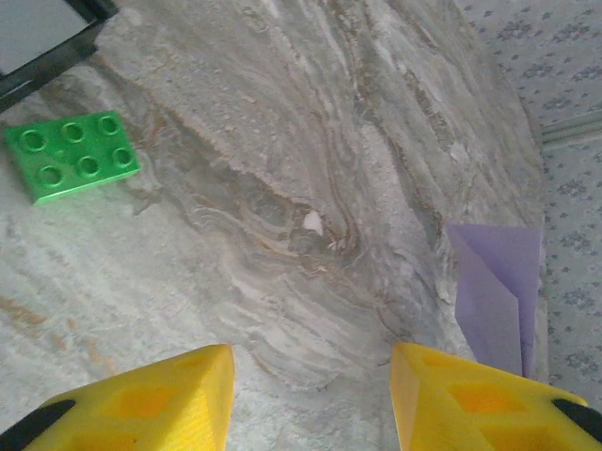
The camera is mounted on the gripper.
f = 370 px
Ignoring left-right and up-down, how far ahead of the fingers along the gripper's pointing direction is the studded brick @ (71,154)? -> The remaining forward travel before the fingers are even with the studded brick @ (71,154) is 3.7 in.
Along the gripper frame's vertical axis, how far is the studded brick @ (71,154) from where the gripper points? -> The gripper's vertical error to the studded brick @ (71,154), expressed in its own frame, is 1.2 in up.
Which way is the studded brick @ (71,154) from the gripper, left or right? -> For alignment with the studded brick @ (71,154), the direction of travel is left.
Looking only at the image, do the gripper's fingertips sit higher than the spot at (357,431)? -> Yes.
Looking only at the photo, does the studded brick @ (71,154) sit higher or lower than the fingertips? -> The studded brick @ (71,154) is higher in the photo.
